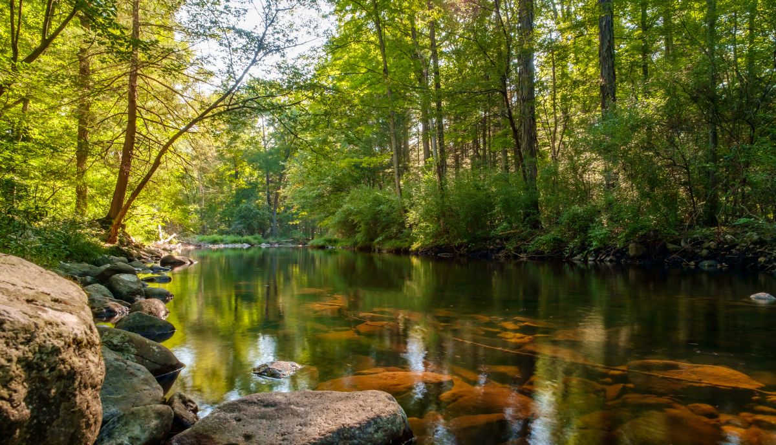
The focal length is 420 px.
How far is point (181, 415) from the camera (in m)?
2.922
